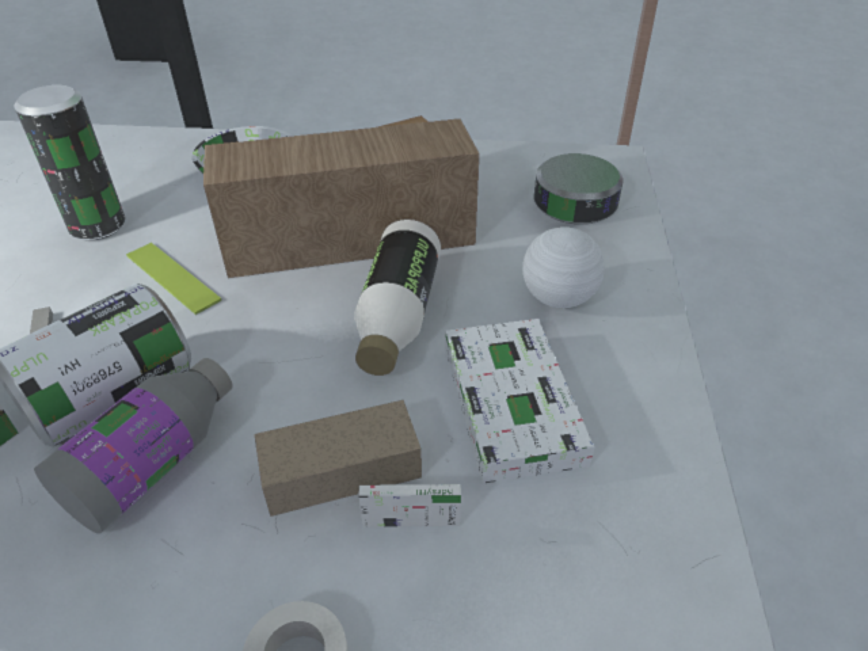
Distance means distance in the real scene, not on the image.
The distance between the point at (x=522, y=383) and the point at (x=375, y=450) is 12.1 centimetres.
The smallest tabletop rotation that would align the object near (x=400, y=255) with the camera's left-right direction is 81°.
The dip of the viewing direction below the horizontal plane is 43°.
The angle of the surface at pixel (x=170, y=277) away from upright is 90°.
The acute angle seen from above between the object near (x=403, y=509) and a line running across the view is 1°.
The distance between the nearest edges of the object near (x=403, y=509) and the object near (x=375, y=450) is 1.7 centimetres.
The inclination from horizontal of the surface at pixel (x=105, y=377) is 69°.
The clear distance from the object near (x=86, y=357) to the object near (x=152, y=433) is 0.7 centimetres.
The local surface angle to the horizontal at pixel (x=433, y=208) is 90°.
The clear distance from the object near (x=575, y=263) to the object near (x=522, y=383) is 2.4 centimetres.
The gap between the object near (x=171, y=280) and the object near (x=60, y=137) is 3.8 centimetres.
